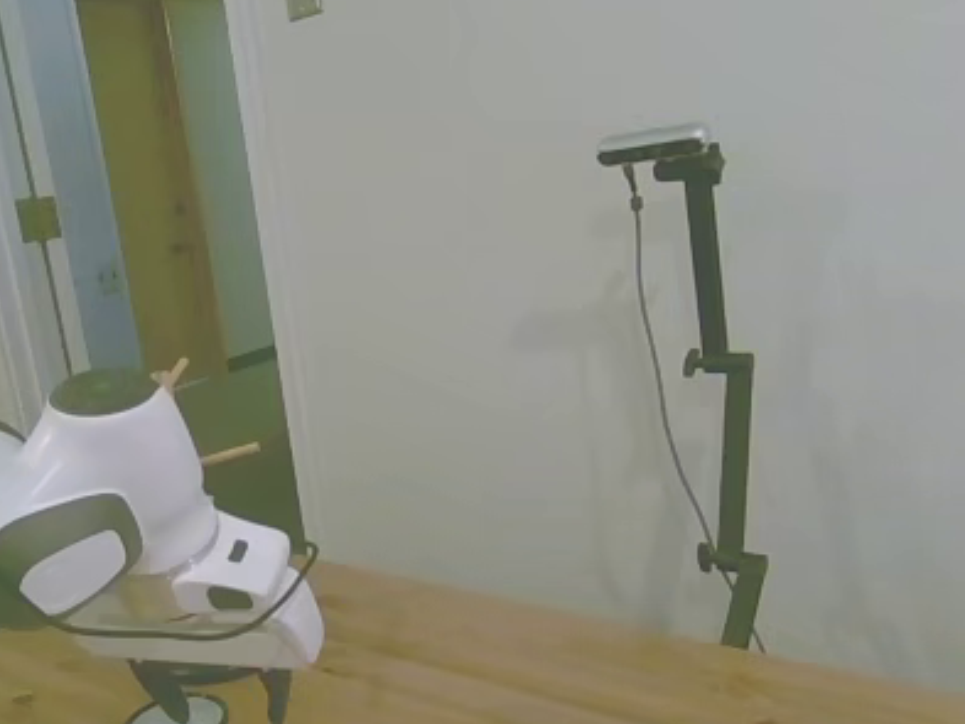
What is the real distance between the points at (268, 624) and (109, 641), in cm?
14.1
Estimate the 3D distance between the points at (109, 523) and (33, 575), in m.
0.054
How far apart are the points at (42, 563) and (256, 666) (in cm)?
23.1
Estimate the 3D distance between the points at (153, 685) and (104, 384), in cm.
29.5
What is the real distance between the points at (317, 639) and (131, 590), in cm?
14.5
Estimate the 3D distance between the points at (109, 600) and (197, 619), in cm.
6.9
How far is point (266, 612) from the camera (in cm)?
68.6
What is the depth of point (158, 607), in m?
0.680
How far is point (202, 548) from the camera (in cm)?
67.5
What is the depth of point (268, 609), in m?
0.685
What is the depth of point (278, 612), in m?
0.686
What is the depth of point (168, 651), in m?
0.751
